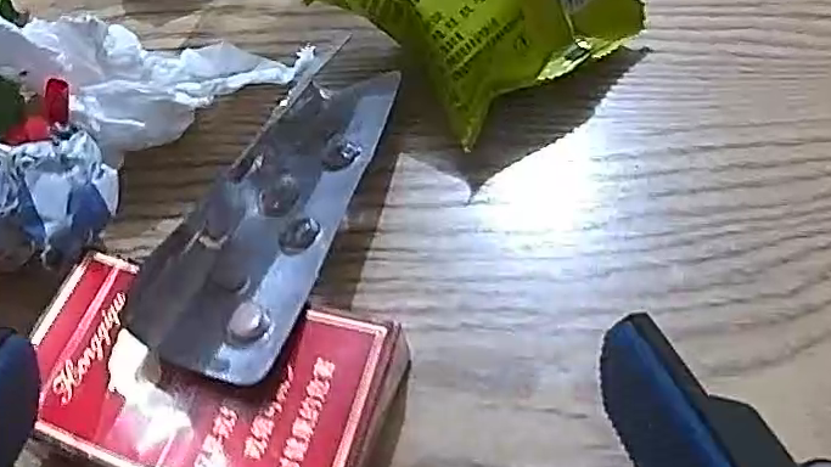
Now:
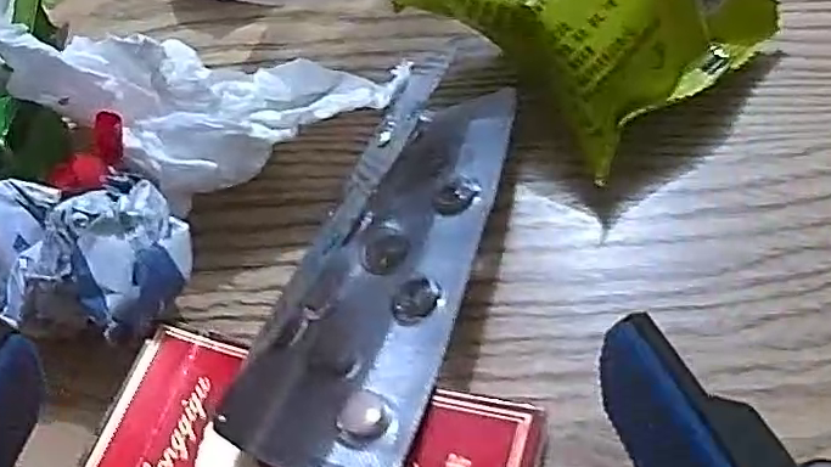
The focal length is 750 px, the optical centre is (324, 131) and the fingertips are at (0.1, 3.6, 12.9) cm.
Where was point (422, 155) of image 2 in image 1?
[320, 125]
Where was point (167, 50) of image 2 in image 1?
[111, 31]
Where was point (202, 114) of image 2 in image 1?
[135, 82]
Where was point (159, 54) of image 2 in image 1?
[103, 32]
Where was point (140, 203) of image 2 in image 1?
[77, 148]
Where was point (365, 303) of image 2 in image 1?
[258, 237]
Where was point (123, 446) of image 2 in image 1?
[49, 347]
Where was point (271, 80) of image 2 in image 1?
[196, 58]
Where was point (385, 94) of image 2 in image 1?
[290, 72]
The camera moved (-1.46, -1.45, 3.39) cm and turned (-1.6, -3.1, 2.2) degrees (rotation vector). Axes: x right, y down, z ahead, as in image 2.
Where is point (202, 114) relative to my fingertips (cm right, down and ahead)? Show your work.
Same point in image 1: (135, 82)
Lens distortion: small
Corrected for the turn = (135, 82) rotated by (1.6, 3.1, -2.2) degrees = (175, 68)
Disparity in y = 68 - 114 = -46 px
Pixels from centre = 68 - 131 = -63 px
Depth = (focal length * move down - pixels from centre * move ahead) / disparity = (750 * (-1.45) - (-63) * 3.39) / (-46) = (-1087.5 - (-213.57)) / (-46) = -873.93 / (-46) = 19.0 cm
Right of the camera = (x - centre x) * depth / focal length = (202 - 324) * 19.0 / 750 = -3.1 cm
Down from the camera = (y - centre y) * depth / focal length = (114 - 131) * 19.0 / 750 = -0.4 cm
Offset = (right, down, depth) - fingertips = (-3.1, -0.4, 19.0) - (0.1, 3.6, 12.9) = (-3.2, -4.0, 6.1) cm
Is that point where the fingertips would close? no
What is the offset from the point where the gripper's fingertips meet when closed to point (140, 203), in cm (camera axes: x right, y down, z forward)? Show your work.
Same point in image 1: (77, 148)
Lens distortion: small
Corrected for the turn = (77, 148) rotated by (1.6, 3.1, -2.2) degrees = (122, 135)
Disparity in y = 135 - 203 = -68 px
Pixels from centre = 135 - 131 = 4 px
Depth = (focal length * move down - pixels from centre * move ahead) / disparity = (750 * (-1.45) - 4 * 3.39) / (-68) = (-1087.5 - 13.56) / (-68) = -1101.06 / (-68) = 16.2 cm
Right of the camera = (x - centre x) * depth / focal length = (140 - 324) * 16.2 / 750 = -4.0 cm
Down from the camera = (y - centre y) * depth / focal length = (203 - 131) * 16.2 / 750 = 1.6 cm
Offset = (right, down, depth) - fingertips = (-4.0, 1.6, 16.2) - (0.1, 3.6, 12.9) = (-4.1, -2.0, 3.3) cm
Is that point where the fingertips would close? no
